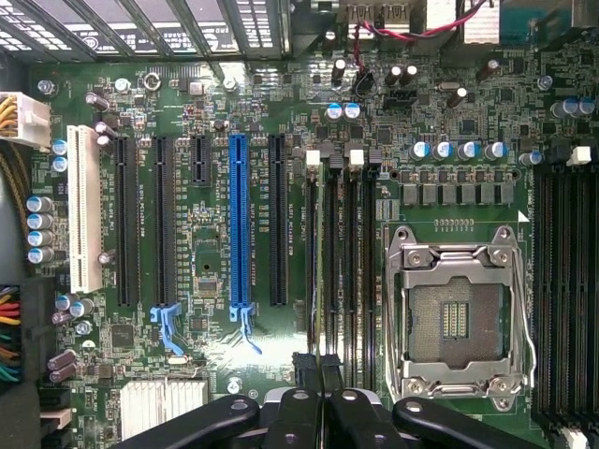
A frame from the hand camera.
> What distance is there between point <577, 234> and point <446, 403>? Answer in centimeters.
11.8 centimeters or so.
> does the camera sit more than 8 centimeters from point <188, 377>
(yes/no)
Yes.
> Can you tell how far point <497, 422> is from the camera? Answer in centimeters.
20.4 centimeters, roughly.
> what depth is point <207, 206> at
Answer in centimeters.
About 20.1 centimeters from the camera.
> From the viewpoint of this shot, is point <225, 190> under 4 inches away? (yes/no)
No.
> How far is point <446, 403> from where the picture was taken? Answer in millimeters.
Roughly 203 millimeters.
